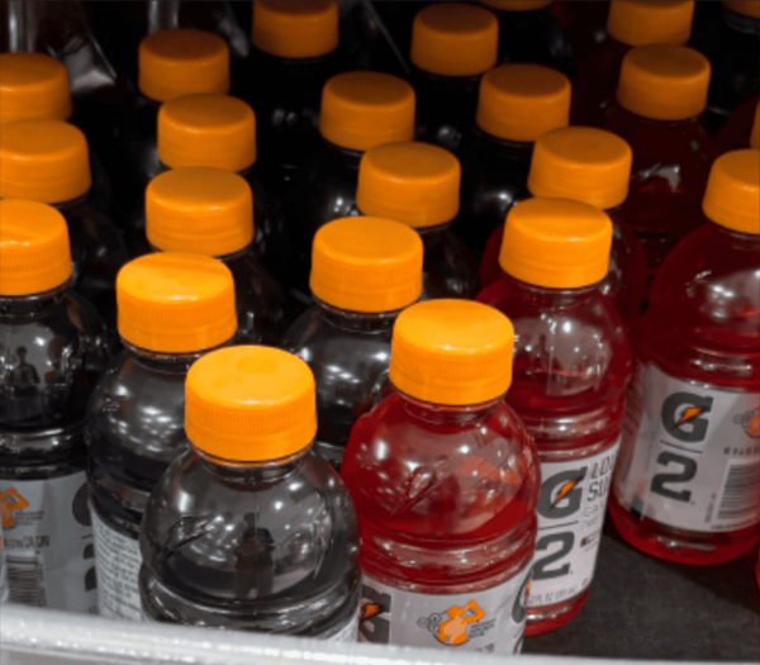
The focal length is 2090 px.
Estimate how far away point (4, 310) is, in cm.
77.7
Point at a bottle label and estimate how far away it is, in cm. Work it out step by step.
Pixel: (570, 526)
Edges: (550, 604), (588, 457)
Span in pixels = √((588 - 550)² + (604 - 457)²) = 152 px
True span ≈ 6.0 cm
Distance from the camera = focal length · true span / span in pixels = 2090 · 6.0 / 152 = 82.5 cm
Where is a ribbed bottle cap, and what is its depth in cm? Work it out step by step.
Pixel: (452, 352)
Edges: (390, 350), (511, 355)
Span in pixels = √((511 - 390)² + (355 - 350)²) = 121 px
True span ≈ 4.1 cm
Distance from the camera = focal length · true span / span in pixels = 2090 · 4.1 / 121 = 70.8 cm
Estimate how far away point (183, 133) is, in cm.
83.2
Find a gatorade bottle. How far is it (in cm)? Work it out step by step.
Pixel: (565, 389)
Edges: (557, 199), (569, 621)
Span in pixels = √((569 - 557)² + (621 - 199)²) = 422 px
True span ≈ 16.3 cm
Distance from the camera = focal length · true span / span in pixels = 2090 · 16.3 / 422 = 80.7 cm
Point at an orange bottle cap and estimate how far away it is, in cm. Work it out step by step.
Pixel: (250, 404)
Edges: (185, 402), (316, 407)
Span in pixels = √((316 - 185)² + (407 - 402)²) = 131 px
True span ≈ 4.2 cm
Distance from the camera = focal length · true span / span in pixels = 2090 · 4.2 / 131 = 67.0 cm
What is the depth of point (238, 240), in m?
0.796
